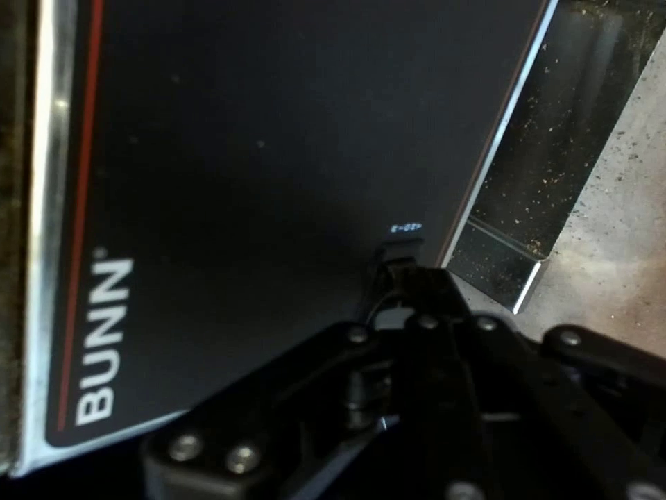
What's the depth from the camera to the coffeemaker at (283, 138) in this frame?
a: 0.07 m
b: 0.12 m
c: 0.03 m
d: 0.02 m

b

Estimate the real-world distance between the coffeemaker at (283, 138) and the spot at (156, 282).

0.05 m.

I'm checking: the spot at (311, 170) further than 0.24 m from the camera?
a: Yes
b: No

b

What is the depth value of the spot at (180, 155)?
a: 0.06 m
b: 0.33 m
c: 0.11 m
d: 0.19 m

c

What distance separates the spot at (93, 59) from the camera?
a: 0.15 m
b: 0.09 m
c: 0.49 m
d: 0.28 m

b

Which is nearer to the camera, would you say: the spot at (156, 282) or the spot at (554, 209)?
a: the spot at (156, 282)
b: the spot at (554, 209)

a

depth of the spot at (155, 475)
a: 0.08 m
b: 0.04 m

a

